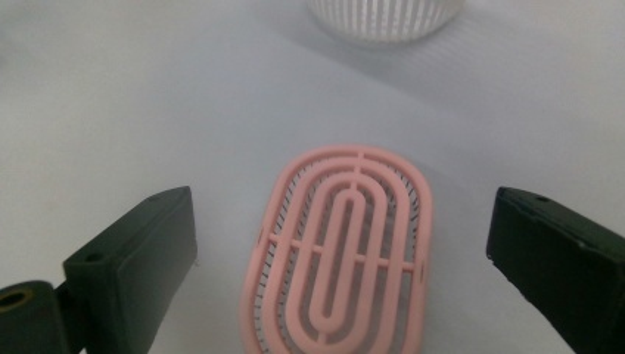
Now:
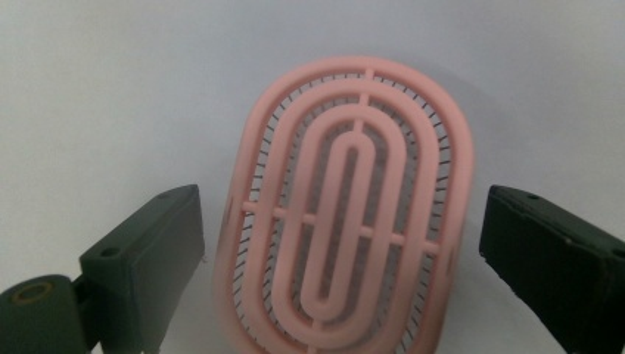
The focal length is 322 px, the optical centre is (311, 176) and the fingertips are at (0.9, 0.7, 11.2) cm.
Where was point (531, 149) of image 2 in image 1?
[486, 217]
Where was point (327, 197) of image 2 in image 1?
[331, 233]
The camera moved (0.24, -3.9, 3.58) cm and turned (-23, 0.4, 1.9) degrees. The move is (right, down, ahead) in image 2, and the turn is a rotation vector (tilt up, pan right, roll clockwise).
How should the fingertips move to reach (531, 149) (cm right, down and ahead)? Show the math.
Match in image 1: (486, 217)
Lens distortion: small
Corrected for the turn = (486, 217) rotated by (23, -0.4, -1.9) degrees = (488, 79)
Shift in y = 79 - 149 = -70 px
Pixels from centre = 79 - 176 = -97 px
Depth = (focal length · move down - pixels from centre · move ahead) / shift = (322 · (-3.9) - (-97) · 3.58) / (-70) = (-1255.8 - (-347.26)) / (-70) = -908.54 / (-70) = 13.0 cm
Right of the camera = (x - centre x) · depth / focal length = (531 - 311) · 13.0 / 322 = 8.9 cm
Down from the camera = (y - centre y) · depth / focal length = (149 - 176) · 13.0 / 322 = -1.1 cm
Offset = (right, down, depth) - fingertips = (8.9, -1.1, 13.0) - (0.9, 0.7, 11.2) = (8.0, -1.8, 1.8) cm
Between the fingers? no
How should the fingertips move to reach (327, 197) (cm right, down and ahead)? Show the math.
Match in image 1: (331, 233)
Lens distortion: small
Corrected for the turn = (331, 233) rotated by (23, -0.4, -1.9) degrees = (329, 101)
Shift in y = 101 - 197 = -96 px
Pixels from centre = 101 - 176 = -75 px
Depth = (focal length · move down - pixels from centre · move ahead) / shift = (322 · (-3.9) - (-75) · 3.58) / (-96) = (-1255.8 - (-268.5)) / (-96) = -987.3 / (-96) = 10.3 cm
Right of the camera = (x - centre x) · depth / focal length = (327 - 311) · 10.3 / 322 = 0.5 cm
Down from the camera = (y - centre y) · depth / focal length = (197 - 176) · 10.3 / 322 = 0.7 cm
Offset = (right, down, depth) - fingertips = (0.5, 0.7, 10.3) - (0.9, 0.7, 11.2) = (-0.4, 0.0, -0.9) cm
Between the fingers? yes
